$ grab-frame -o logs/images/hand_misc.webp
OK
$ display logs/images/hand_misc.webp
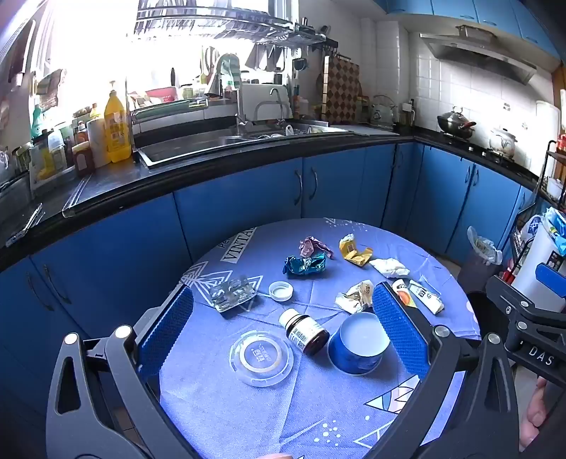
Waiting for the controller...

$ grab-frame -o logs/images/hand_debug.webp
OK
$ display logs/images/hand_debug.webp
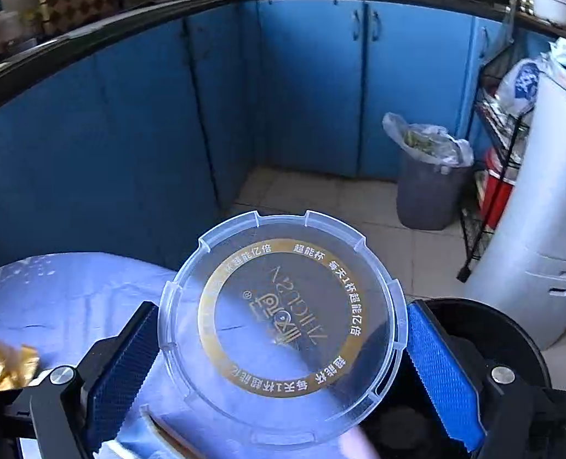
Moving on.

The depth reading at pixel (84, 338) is 244 mm.
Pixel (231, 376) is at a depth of 104 mm.
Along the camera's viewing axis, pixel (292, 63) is 1117 mm out.
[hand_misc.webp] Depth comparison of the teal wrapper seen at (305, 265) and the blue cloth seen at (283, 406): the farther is the teal wrapper.
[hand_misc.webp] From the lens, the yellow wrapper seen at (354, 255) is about 436 mm away.
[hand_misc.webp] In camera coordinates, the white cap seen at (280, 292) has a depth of 367 mm.
